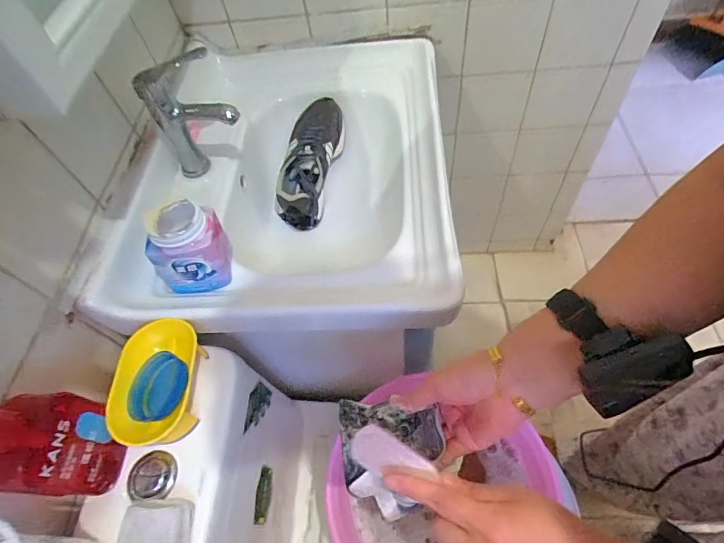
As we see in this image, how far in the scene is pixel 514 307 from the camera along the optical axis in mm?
1361

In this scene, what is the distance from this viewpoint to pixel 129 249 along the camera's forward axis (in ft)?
1.984

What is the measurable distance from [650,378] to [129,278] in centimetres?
61.2

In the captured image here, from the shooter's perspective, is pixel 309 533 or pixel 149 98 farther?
pixel 309 533

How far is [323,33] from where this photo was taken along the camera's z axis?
0.835 m

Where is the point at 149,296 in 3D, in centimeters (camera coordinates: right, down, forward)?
(-30.2, 3.6, 58.3)

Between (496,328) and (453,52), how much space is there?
840 mm

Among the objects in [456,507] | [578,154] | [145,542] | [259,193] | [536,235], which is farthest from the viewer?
[536,235]

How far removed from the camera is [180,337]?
535 millimetres

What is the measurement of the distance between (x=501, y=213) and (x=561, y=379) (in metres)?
1.062

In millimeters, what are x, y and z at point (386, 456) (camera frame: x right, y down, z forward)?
(21, 160, 356)

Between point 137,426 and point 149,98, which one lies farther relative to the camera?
point 149,98

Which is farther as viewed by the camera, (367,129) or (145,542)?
(367,129)

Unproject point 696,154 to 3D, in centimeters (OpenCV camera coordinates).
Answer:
(149.8, -52.3, 184.3)

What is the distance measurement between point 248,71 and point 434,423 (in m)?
0.804

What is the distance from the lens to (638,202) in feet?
5.438

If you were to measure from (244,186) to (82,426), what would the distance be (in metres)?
0.477

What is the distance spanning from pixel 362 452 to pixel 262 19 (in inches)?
33.94

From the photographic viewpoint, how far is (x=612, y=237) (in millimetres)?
1459

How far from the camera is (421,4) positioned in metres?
0.816

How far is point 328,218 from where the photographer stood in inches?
33.30

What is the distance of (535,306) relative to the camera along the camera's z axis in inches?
54.22

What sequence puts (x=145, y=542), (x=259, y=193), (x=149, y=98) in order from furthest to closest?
(x=259, y=193), (x=149, y=98), (x=145, y=542)
